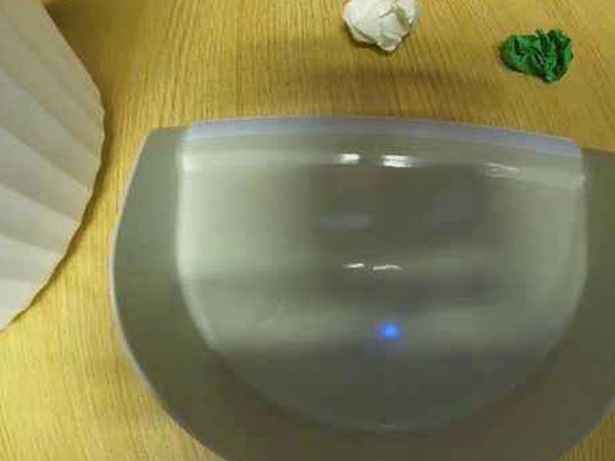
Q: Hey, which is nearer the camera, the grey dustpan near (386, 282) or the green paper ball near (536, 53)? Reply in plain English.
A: The grey dustpan, I think.
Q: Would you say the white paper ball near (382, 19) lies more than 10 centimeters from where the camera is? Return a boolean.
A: True
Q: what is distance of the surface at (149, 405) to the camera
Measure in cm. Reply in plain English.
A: It's 15.5 centimeters away.
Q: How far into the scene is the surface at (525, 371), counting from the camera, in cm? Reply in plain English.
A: It's roughly 14.0 centimeters from the lens.
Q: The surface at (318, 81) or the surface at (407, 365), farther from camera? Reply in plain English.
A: My answer is the surface at (318, 81).
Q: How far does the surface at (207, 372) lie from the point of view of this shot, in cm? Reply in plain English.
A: 14.6 centimeters, roughly.
